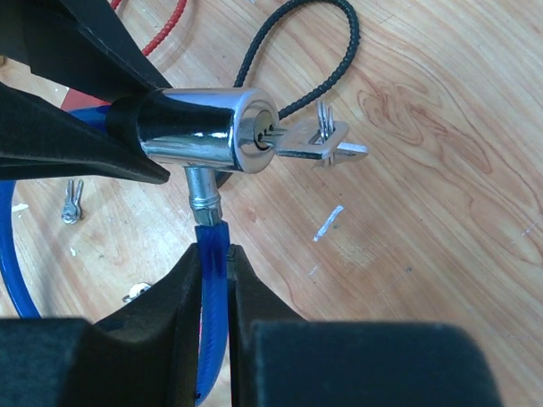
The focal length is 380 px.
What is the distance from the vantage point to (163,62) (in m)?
0.27

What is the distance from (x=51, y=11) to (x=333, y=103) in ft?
0.55

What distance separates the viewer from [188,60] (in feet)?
0.86

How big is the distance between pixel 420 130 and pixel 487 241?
0.226ft

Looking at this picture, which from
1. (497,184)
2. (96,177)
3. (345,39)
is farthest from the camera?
(96,177)

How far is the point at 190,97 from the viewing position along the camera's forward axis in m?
0.12

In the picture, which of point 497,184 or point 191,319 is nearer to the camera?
point 191,319

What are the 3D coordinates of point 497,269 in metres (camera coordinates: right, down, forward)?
(0.117, 0.034, 0.212)

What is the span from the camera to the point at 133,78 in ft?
0.41

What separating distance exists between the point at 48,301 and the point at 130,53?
9.24 inches

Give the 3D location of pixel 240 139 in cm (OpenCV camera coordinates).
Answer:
(-0.9, -1.8, 10.6)

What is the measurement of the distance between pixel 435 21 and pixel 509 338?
0.18 meters

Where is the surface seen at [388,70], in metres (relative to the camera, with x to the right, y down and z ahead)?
(0.067, -0.078, 0.231)

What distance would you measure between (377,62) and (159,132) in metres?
0.16

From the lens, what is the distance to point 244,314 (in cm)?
8.1

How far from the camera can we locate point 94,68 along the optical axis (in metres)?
0.12

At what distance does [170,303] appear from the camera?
0.09 m

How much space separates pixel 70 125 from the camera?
0.337 feet

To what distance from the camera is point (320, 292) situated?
23.1cm

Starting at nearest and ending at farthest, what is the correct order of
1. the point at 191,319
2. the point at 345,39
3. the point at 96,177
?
the point at 191,319 < the point at 345,39 < the point at 96,177

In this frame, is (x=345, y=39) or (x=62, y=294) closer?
(x=345, y=39)

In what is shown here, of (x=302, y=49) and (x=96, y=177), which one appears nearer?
(x=302, y=49)

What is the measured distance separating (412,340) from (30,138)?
97mm
